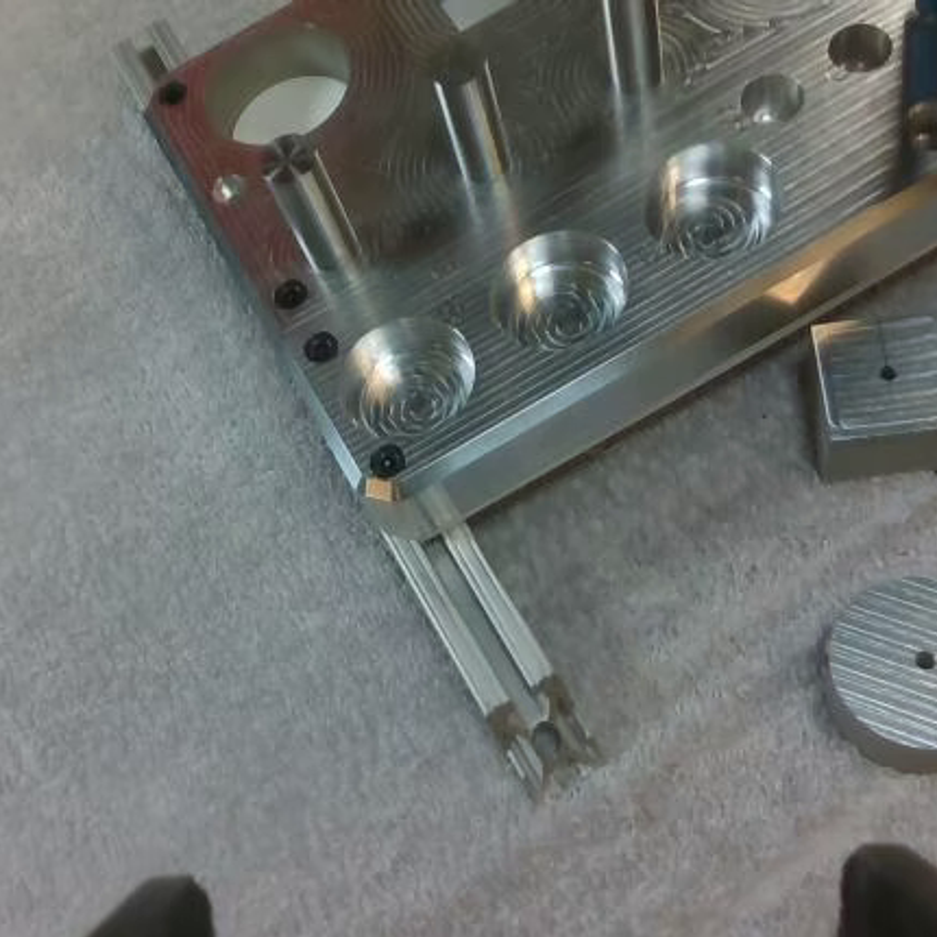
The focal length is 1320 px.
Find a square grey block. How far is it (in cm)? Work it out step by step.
Position in the image: (892, 408)
Endpoints: (886, 321), (895, 471)
Size in the image = √((895 − 886)² + (471 − 321)²) = 150 px
Real size ≈ 4.5 cm
Depth = focal length × real size / size in the image = 1320 × 4.5 / 150 = 39.6 cm
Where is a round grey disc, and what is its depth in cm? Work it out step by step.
Position in the image: (920, 652)
Endpoints: (923, 580), (923, 772)
Size in the image = 772 − 580 = 192 px
Real size ≈ 5.3 cm
Depth = focal length × real size / size in the image = 1320 × 5.3 / 192 = 36.4 cm
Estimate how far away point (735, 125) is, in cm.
40.3
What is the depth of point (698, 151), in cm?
40.3
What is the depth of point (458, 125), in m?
0.390
